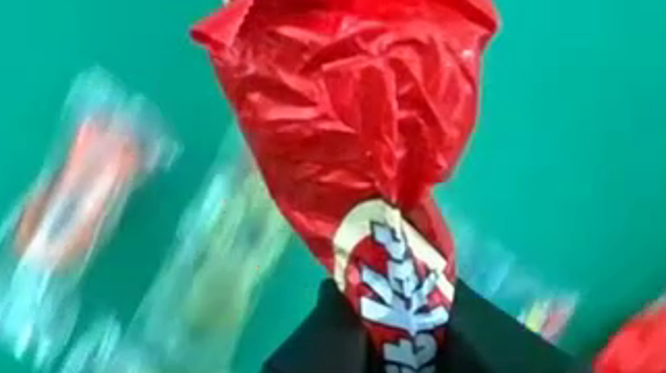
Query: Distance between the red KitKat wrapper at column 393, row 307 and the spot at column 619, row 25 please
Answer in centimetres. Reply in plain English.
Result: Between the red KitKat wrapper at column 393, row 307 and the spot at column 619, row 25, the distance is 19.7 cm.
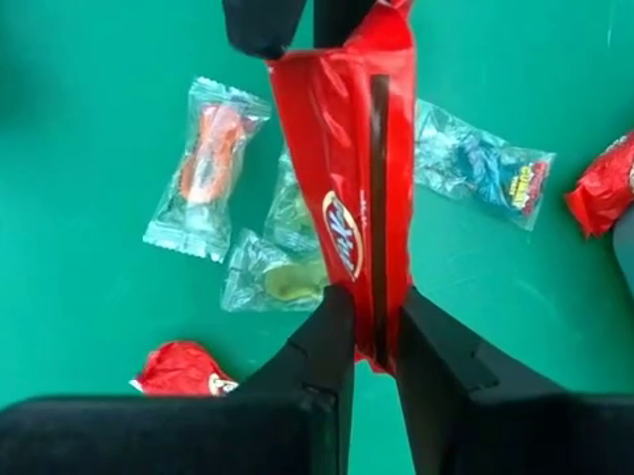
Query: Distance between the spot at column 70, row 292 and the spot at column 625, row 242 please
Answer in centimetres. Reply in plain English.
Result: Between the spot at column 70, row 292 and the spot at column 625, row 242, the distance is 26.0 cm.
